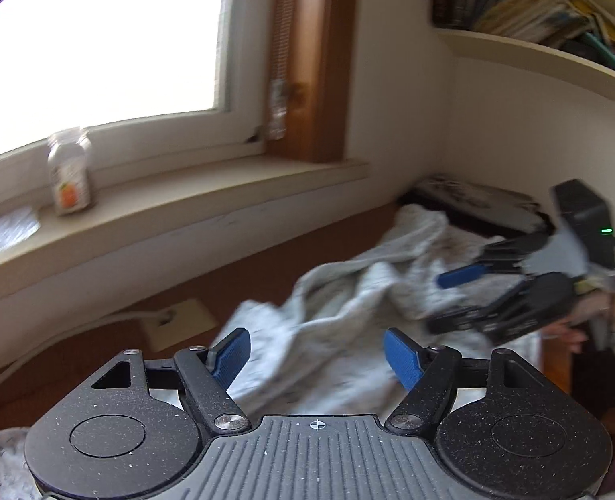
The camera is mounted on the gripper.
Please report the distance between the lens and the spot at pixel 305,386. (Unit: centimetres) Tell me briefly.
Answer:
The spot at pixel 305,386 lies at roughly 19.9 centimetres from the camera.
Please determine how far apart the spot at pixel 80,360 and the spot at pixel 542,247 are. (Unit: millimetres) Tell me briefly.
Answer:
The spot at pixel 80,360 and the spot at pixel 542,247 are 462 millimetres apart.
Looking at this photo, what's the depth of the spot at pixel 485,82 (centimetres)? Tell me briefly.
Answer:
Seen from the camera, the spot at pixel 485,82 lies at a depth of 70.6 centimetres.
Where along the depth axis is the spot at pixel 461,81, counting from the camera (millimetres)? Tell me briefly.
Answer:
Relative to the camera, the spot at pixel 461,81 sits at a depth of 755 millimetres.
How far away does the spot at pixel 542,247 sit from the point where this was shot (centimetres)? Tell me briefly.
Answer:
Along the camera's viewing axis, the spot at pixel 542,247 is 23.4 centimetres out.
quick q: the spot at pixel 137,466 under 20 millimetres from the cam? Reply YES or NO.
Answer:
NO
